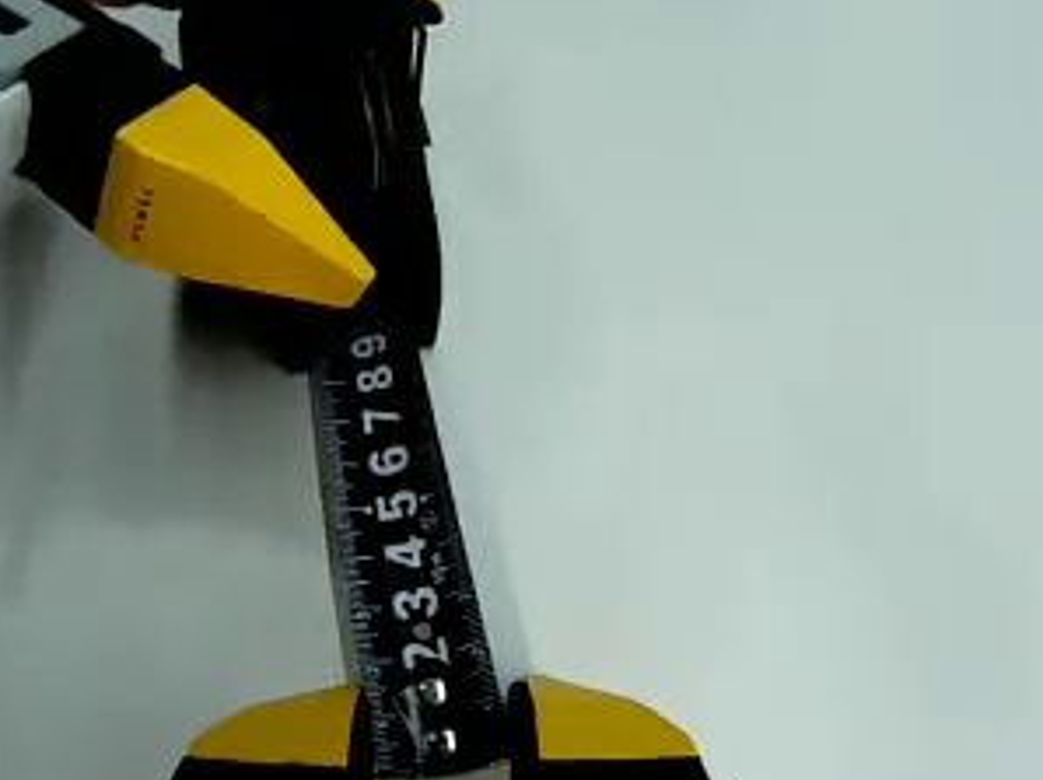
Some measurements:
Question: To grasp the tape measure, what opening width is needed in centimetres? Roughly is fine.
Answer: 2cm.

